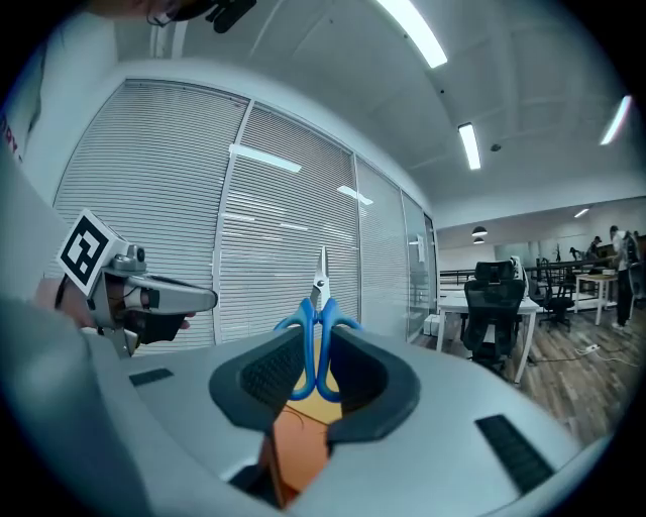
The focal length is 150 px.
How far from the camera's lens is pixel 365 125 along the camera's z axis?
182.8 cm

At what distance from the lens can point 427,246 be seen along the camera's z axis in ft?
9.002

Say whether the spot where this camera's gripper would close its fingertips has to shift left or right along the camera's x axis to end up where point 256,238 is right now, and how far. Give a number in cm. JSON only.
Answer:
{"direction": "left", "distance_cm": 37.3}

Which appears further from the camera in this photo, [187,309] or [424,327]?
[424,327]

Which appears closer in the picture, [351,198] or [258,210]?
[258,210]

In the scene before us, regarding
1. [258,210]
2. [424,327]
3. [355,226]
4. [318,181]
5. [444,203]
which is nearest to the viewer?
[258,210]

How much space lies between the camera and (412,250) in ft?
7.182

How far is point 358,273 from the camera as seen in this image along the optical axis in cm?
132.2

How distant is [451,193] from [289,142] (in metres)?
4.088

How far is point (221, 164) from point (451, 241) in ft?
18.084

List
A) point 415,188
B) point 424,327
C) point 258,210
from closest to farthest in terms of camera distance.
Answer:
point 258,210 → point 424,327 → point 415,188

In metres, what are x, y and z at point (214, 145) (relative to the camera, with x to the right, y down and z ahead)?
(-0.677, -0.682, 0.716)

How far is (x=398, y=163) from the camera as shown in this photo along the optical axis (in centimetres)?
232.3

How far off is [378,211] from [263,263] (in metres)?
1.356

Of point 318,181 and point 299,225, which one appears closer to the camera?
point 299,225

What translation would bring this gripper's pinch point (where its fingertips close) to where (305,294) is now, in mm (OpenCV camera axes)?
(-108, 215, 896)

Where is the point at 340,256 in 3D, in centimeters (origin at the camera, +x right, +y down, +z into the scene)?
(14.7, 2.0, 122.3)

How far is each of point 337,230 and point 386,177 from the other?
132.9 cm

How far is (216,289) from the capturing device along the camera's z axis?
0.680 metres

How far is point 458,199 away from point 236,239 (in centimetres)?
457.4

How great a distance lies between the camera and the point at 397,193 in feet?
6.808

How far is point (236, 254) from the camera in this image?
76.9 centimetres

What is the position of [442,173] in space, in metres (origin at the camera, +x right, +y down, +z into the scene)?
(2.971, -2.014, 2.926)

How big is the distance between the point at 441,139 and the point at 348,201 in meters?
2.903

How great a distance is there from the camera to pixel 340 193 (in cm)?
130.2

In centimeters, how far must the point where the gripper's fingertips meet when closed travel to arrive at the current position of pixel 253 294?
81.1

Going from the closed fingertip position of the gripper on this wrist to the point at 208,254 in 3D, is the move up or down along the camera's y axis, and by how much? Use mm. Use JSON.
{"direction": "up", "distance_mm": 51}
